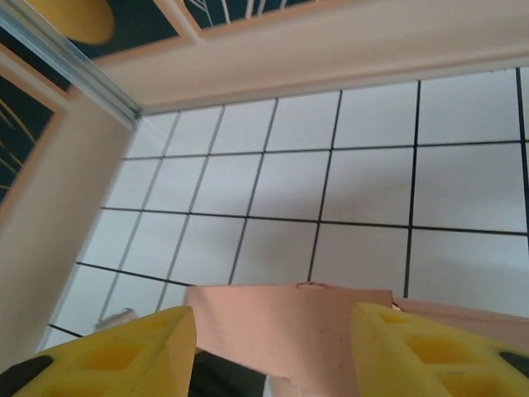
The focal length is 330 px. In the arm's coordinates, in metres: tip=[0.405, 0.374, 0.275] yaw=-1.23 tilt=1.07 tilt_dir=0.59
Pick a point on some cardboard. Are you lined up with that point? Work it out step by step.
Cardboard: pixel (287, 332)
Spot straight below the gripper: (320, 343)
Offset right in the picture ≈ -0.018 m
Offset up in the picture ≈ 0.007 m
Picture right, in the arm's axes = (cos(yaw), sin(yaw)) = (cos(-1.23), sin(-1.23)) = (0.334, -0.942)
Picture up, in the arm's axes = (-sin(yaw), cos(yaw)) = (0.942, 0.334)
Move = offset right × picture right + offset up × picture up = -0.018 × (0.334, -0.942) + 0.007 × (0.942, 0.334) = (0.001, 0.019) m
Target = tip + move = (0.405, 0.374) + (0.001, 0.019) = (0.406, 0.393) m
Distance to move = √(0.001² + 0.019²) = 0.019 m
Lined up (within 0.02 m)? 0.019 < 0.02, so yes
